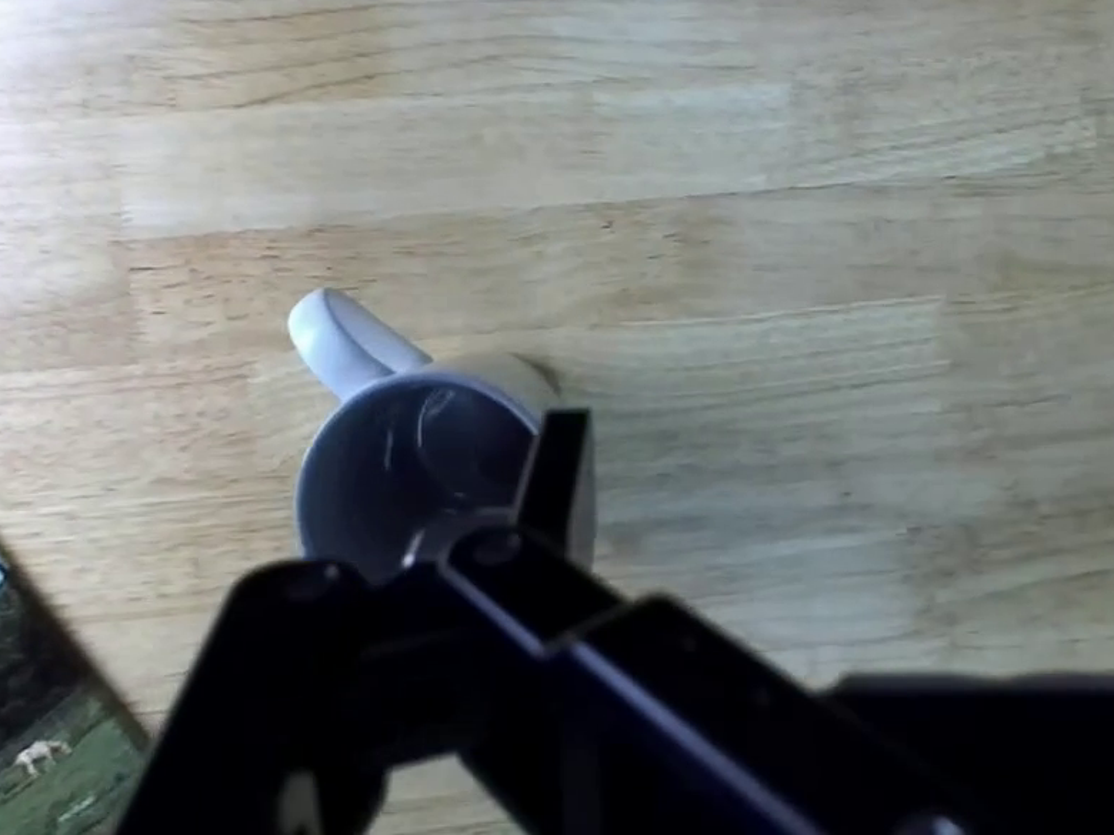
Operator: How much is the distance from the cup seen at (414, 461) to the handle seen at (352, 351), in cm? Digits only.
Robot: 10.4
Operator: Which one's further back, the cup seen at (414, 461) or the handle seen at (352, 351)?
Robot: cup
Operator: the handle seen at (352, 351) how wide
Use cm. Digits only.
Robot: 3.8
